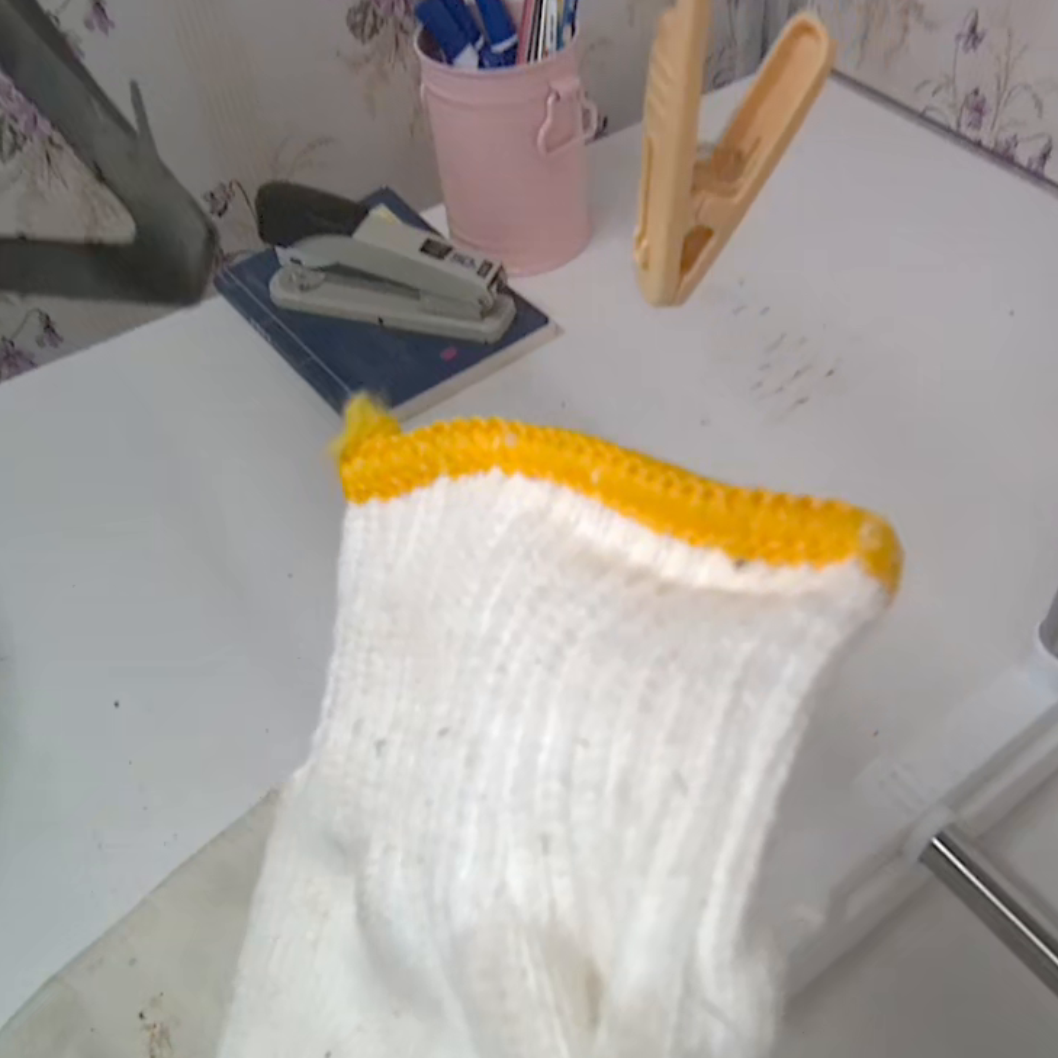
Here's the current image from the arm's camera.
To centre the blue book by trimming the frame, which side should I trim, right or left? right
Would the stapler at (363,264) be cut away before the middle if you cropped the photo bit by bit from its right side? no
